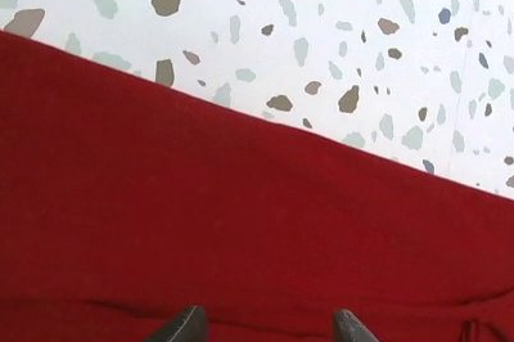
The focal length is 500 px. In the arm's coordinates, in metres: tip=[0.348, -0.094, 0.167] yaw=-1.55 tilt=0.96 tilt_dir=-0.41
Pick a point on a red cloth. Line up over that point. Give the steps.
Red cloth: at (71, 179)
Where the gripper would land: (137, 277)
Gap right in the image ≈ -0.035 m
Gap up in the image ≈ 0.053 m
Image right, in the arm's axes = (cos(yaw), sin(yaw)) = (cos(-1.55), sin(-1.55)) = (0.021, -1.000)
Image up, in the arm's axes = (-sin(yaw), cos(yaw)) = (1.000, 0.021)
Move = gap right · image right + gap up · image up = -0.035 · (0.021, -1.000) + 0.053 · (1.000, 0.021) = (0.052, 0.036) m
Target = tip + move = (0.348, -0.094) + (0.052, 0.036) = (0.400, -0.058) m
Distance to move = √(0.052² + 0.036²) = 0.063 m
Lined up already (within 0.02 m)? 0.063 ≥ 0.02, so no
